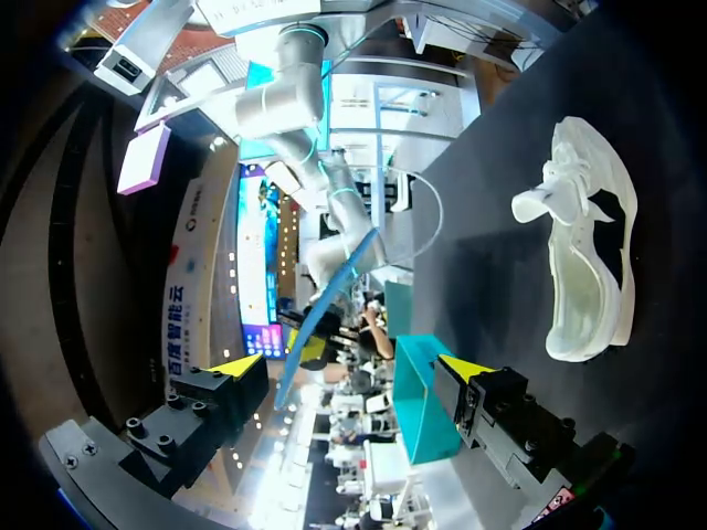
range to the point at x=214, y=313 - 535.4 cm
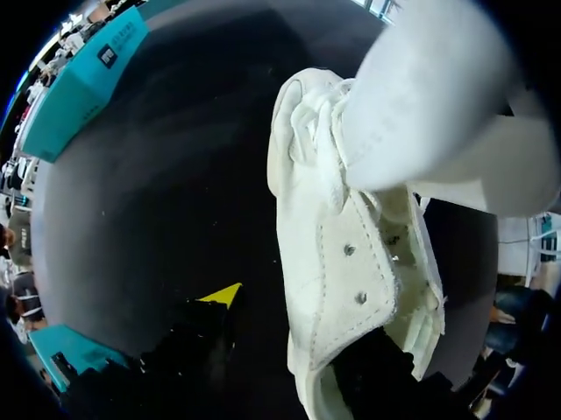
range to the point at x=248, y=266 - 15.0 cm
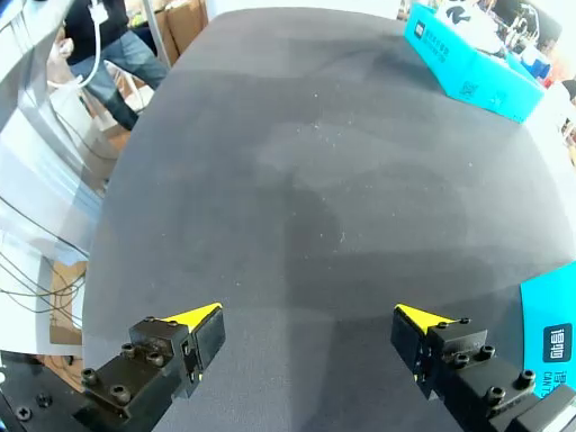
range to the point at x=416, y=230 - 26.3 cm
